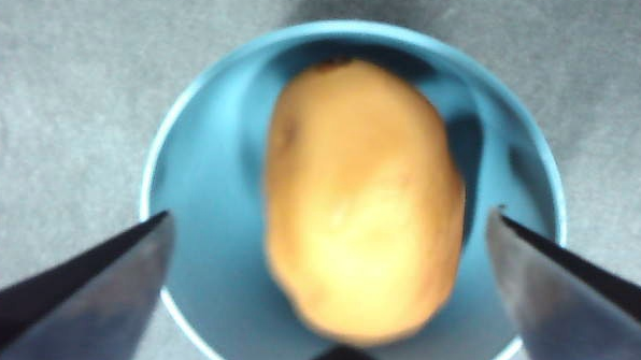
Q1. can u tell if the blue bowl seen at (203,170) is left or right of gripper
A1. Left.

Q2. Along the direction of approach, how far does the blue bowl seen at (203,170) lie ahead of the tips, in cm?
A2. Approximately 3.0 centimetres.

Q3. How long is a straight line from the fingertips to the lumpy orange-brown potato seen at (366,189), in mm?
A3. Approximately 13 millimetres.

